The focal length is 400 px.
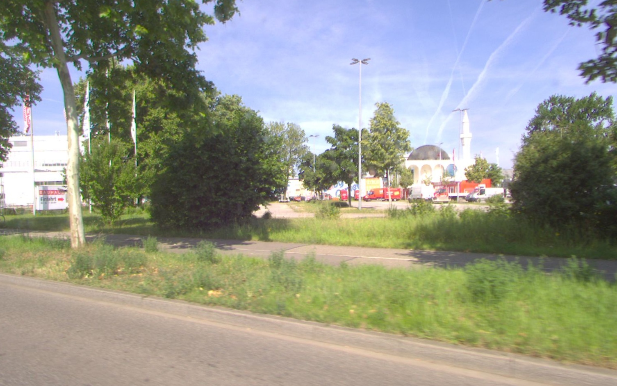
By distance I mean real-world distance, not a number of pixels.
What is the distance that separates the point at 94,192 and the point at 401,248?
708 inches

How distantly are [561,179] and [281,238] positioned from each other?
890cm

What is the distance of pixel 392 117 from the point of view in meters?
22.3

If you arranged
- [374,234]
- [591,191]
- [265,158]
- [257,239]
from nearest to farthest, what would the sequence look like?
[591,191], [374,234], [257,239], [265,158]

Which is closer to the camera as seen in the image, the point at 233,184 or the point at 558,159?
the point at 558,159

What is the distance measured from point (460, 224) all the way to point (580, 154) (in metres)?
3.78

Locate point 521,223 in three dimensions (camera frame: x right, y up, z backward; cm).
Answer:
(635, -87, -1216)

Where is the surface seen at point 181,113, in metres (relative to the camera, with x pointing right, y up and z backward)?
(-4.07, 2.46, -12.88)

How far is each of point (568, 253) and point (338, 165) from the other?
1103 inches

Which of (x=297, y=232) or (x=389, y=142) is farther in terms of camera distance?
(x=389, y=142)

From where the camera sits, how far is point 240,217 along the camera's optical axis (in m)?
17.7

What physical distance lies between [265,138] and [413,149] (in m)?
8.82

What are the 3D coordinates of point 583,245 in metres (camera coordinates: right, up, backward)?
(7.36, -1.35, -10.91)

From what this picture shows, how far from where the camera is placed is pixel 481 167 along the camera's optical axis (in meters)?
49.5

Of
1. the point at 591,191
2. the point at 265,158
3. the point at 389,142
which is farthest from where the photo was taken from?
the point at 389,142

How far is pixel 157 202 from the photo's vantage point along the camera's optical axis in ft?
62.8

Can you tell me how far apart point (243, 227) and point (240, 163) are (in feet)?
8.91

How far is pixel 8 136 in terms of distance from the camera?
18.0m

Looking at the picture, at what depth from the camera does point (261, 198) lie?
18.9 meters

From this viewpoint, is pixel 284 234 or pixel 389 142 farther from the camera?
pixel 389 142

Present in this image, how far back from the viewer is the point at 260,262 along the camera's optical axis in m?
9.58

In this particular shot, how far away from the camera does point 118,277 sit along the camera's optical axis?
24.6 feet

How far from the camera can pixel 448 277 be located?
693 cm
